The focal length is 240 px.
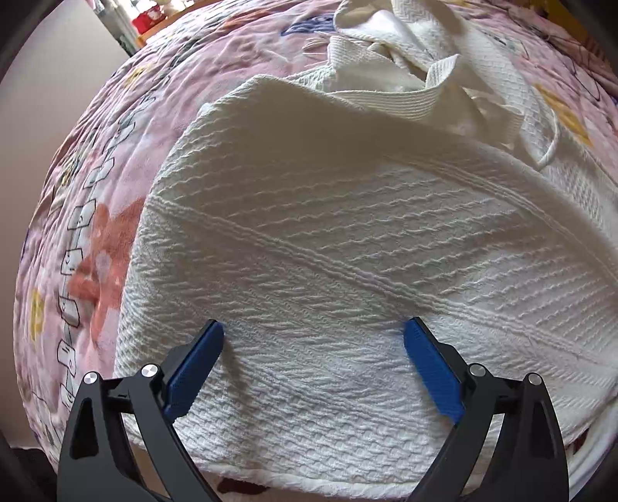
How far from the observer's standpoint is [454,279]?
10.9 centimetres

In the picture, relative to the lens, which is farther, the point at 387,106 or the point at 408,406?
the point at 387,106

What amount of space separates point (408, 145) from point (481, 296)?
0.322 ft

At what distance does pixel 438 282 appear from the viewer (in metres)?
0.110

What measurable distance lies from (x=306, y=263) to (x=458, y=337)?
0.293ft

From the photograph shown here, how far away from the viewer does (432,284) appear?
4.33 inches

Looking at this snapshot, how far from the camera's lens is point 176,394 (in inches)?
2.40

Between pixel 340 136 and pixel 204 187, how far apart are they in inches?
3.33

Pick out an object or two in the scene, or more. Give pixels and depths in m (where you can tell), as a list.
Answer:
- crumpled white garment [405, 65]: 0.139 m
- large white cable-knit sweater [348, 239]
- pink patterned bed quilt [116, 161]

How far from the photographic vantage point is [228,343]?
11.6cm

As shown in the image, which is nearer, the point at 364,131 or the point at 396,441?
the point at 396,441

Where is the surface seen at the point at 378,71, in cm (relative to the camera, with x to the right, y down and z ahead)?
(5.2, -14.5, 13.8)

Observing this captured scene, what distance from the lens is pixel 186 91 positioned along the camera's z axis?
22.2 centimetres

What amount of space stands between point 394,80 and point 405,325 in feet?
0.560

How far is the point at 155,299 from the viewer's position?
115 mm

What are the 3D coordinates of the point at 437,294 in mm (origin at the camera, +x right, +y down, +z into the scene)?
(64, 19, 109)

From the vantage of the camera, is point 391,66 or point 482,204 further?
point 391,66

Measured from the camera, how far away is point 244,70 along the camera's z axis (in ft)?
0.686
